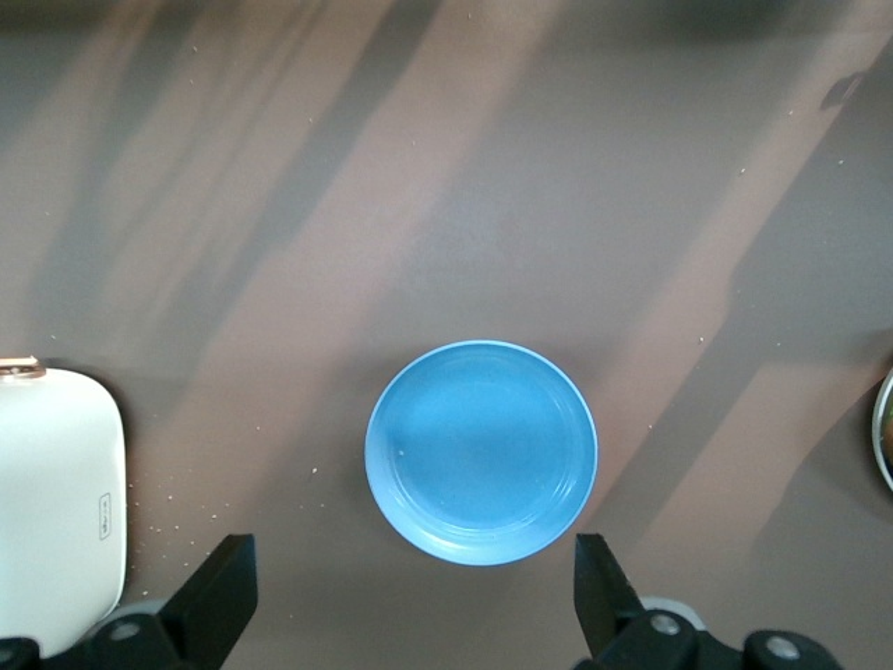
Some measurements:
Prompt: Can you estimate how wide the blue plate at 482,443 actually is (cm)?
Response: 19.8 centimeters

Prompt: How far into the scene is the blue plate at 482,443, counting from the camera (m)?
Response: 0.483 meters

